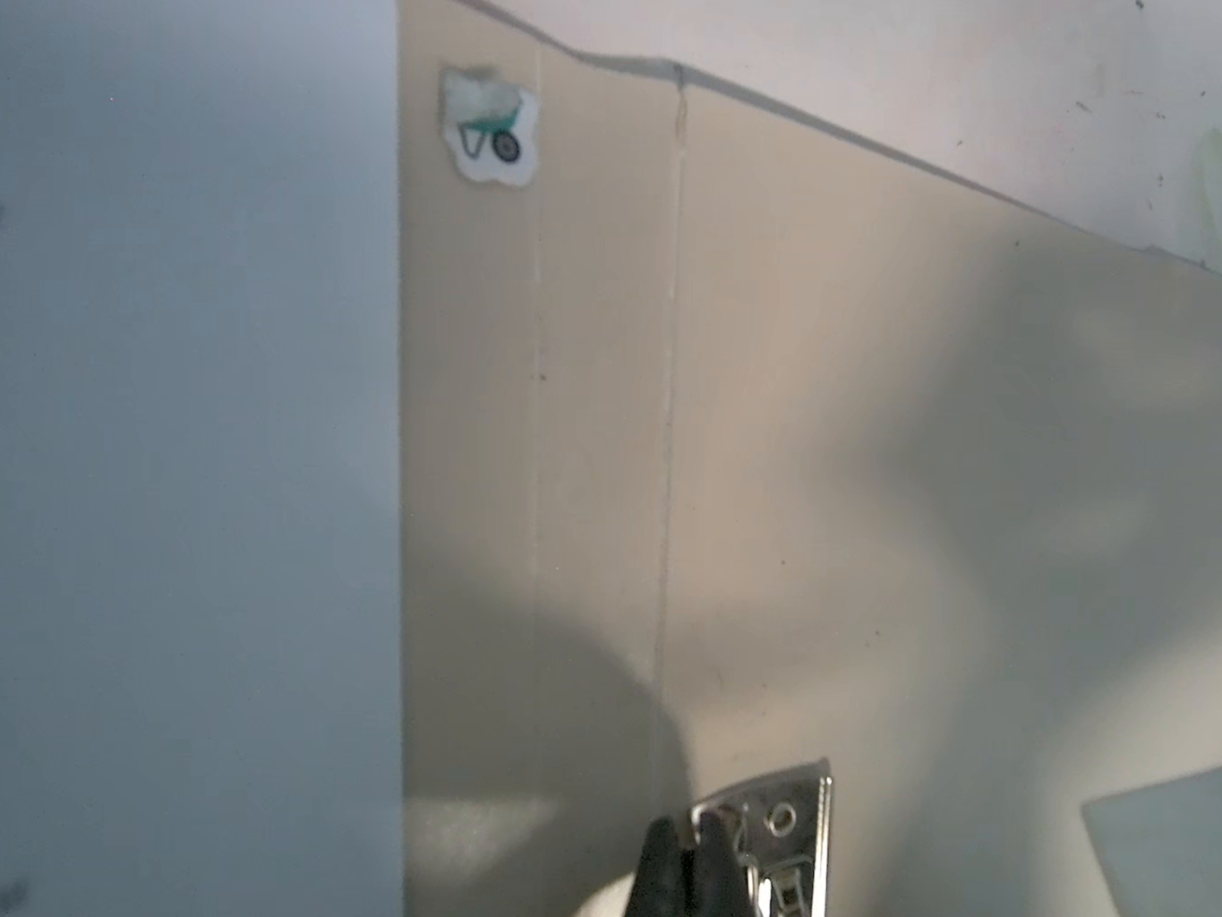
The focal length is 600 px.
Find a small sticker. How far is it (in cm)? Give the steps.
Pixel: (487, 107)
Edges: (442, 126), (535, 129)
Size in pixels = sqrt((535 - 442)^2 + (129 - 126)^2) = 93 px
Physical size: about 1.1 cm
Distance from the camera = focal length * physical size / size in pixels = 600 * 1.1 / 93 = 7.1 cm
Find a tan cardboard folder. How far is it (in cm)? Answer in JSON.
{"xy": [845, 454], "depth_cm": 10.7}
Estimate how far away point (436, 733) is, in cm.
7.9
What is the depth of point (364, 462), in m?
0.072
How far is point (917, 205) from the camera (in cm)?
11.1
